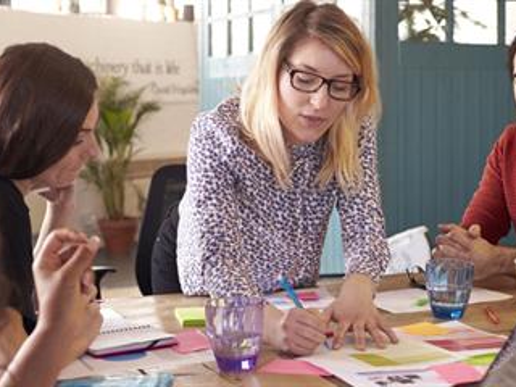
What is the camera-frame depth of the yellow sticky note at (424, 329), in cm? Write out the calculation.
Opposite edges: (400, 328), (447, 329)
Physical size across the view ≈ 8.9 cm
Apparent size = √((447 - 400)² + (329 - 328)²) = 47 px
Focal length ≈ 1130 px
Depth = focal length · physical size / apparent size = 1130 · 8.9 / 47 = 214.0 cm
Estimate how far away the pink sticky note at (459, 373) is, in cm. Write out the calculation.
Opposite edges: (431, 369), (482, 374)
Physical size across the view ≈ 8.2 cm
Apparent size = √((482 - 431)² + (374 - 369)²) = 51 px
Depth = focal length · physical size / apparent size = 1130 · 8.2 / 51 = 181.7 cm
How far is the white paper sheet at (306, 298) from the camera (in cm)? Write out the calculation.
Opposite edges: (265, 299), (334, 297)
Physical size across the view ≈ 14.8 cm
Apparent size = √((334 - 265)² + (299 - 297)²) = 69 px
Depth = focal length · physical size / apparent size = 1130 · 14.8 / 69 = 242.4 cm
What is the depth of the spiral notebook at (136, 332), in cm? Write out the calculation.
Opposite edges: (102, 318), (176, 342)
Physical size across the view ≈ 13.8 cm
Apparent size = √((176 - 102)² + (342 - 318)²) = 78 px
Depth = focal length · physical size / apparent size = 1130 · 13.8 / 78 = 199.9 cm
